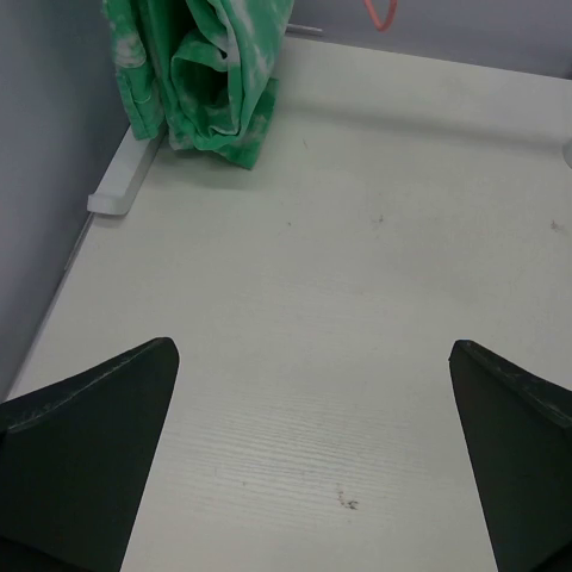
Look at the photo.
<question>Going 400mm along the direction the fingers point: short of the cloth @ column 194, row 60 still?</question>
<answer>No</answer>
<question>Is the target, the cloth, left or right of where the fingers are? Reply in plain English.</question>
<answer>With the gripper as reference, the cloth sits to the left.</answer>
